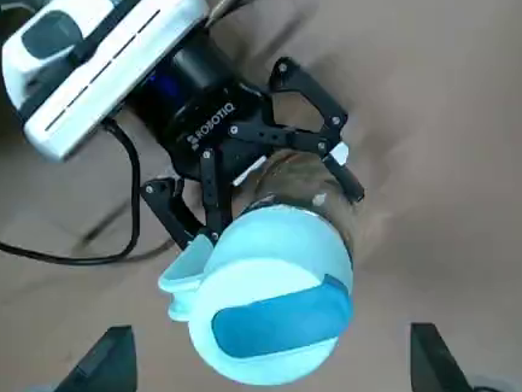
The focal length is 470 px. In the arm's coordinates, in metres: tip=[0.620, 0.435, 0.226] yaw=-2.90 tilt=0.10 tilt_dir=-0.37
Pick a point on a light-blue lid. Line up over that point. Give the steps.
Light-blue lid: pixel (270, 296)
Going straight down, the gripper lands at: (284, 306)
Error right in the picture ≈ -0.005 m
Error up in the picture ≈ 0.004 m
Picture right, in the arm's axes = (cos(yaw), sin(yaw)) = (cos(-2.90), sin(-2.90)) = (-0.971, -0.239)
Picture up, in the arm's axes = (-sin(yaw), cos(yaw)) = (0.239, -0.971)
Move = error right * picture right + error up * picture up = -0.005 * (-0.971, -0.239) + 0.004 * (0.239, -0.971) = (0.006, -0.003) m
Target = tip + move = (0.620, 0.435) + (0.006, -0.003) = (0.626, 0.432) m
Distance to move = sqrt(0.006^2 + (-0.003)^2) = 0.007 m
Lined up before the move (within 0.02 m)? 0.007 < 0.02, so yes
